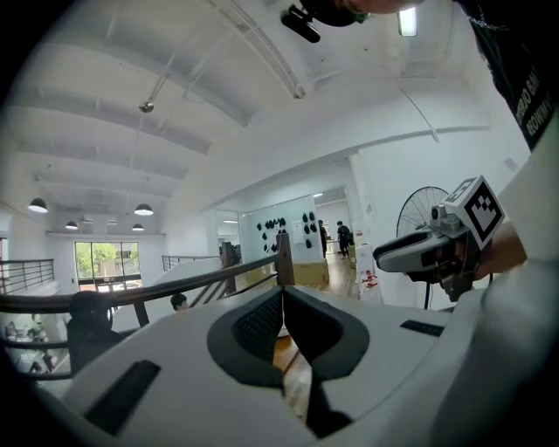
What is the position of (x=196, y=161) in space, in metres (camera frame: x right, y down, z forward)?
(-2.420, -1.753, 3.237)

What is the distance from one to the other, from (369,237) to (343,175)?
1.833 meters

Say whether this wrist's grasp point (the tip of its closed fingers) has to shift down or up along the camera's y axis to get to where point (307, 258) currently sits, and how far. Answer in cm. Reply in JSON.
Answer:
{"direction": "down", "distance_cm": 95.9}

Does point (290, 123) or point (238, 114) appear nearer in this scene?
point (290, 123)

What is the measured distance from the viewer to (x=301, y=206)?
370.8cm

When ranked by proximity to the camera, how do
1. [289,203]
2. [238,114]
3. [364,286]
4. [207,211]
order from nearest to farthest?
[364,286], [238,114], [207,211], [289,203]

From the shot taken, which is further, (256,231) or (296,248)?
(256,231)

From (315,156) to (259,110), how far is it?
1.672m

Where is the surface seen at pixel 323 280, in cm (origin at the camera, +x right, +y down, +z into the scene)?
(99.7, 136.2, 285.6)

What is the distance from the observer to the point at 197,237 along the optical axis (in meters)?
3.427

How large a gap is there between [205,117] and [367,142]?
2916mm

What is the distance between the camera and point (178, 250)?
4.103m

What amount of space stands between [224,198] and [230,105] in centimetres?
180.4

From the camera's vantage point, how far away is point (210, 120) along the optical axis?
85.06 inches

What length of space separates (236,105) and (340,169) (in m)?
2.840

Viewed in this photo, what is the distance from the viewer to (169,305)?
4.699 feet

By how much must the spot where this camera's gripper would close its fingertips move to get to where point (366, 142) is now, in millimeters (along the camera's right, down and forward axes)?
(987, -985, 1130)

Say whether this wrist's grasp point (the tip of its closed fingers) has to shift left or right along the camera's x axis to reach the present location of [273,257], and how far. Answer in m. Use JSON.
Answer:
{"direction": "left", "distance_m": 0.093}

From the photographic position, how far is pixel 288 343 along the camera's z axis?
0.461 m

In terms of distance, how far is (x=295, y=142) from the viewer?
1.707 meters

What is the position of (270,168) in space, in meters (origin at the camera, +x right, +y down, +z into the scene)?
(-0.160, -0.826, 1.905)

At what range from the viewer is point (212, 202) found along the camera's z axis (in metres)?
2.657

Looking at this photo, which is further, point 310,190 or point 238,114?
point 310,190

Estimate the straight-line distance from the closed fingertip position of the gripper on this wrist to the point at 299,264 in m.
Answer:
3.209

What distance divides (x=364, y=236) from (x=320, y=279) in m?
1.451

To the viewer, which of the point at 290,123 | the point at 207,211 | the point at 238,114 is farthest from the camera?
the point at 207,211

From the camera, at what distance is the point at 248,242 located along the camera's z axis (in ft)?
14.593
